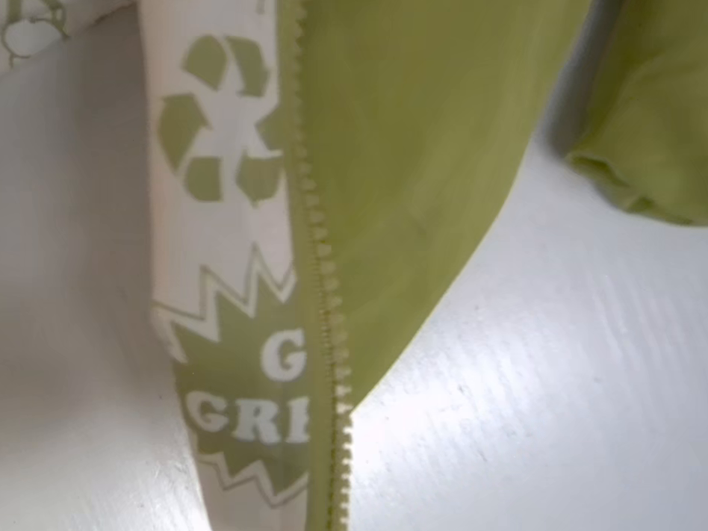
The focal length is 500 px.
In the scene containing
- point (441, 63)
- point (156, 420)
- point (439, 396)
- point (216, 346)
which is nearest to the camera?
point (216, 346)

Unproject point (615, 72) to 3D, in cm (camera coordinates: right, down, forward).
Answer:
(6.8, -5.0, 17.0)

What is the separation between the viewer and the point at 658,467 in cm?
19.5

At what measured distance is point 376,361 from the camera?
0.15 meters

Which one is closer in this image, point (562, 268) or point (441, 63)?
point (441, 63)

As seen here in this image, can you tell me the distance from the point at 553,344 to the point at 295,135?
119 millimetres

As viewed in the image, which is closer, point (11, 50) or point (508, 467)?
point (11, 50)

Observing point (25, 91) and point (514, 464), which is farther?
point (514, 464)

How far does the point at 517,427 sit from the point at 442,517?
0.04m

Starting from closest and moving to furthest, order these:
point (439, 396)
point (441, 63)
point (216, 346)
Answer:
point (216, 346), point (441, 63), point (439, 396)

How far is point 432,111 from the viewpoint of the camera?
0.412 feet

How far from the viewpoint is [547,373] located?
7.27 inches

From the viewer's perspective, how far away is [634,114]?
0.531 ft

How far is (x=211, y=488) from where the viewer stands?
11.0 cm

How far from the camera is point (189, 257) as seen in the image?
0.296ft

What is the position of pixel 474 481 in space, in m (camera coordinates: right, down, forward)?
(0.037, 0.067, 0.180)

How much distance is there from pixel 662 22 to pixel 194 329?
0.484 ft

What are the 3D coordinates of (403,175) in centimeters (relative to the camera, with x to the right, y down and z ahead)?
(1.0, -1.9, 12.6)

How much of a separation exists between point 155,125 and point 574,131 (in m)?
0.14

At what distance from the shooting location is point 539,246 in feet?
0.60

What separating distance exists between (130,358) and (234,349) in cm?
7.6

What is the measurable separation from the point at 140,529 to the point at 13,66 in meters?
0.15

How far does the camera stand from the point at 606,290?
188mm
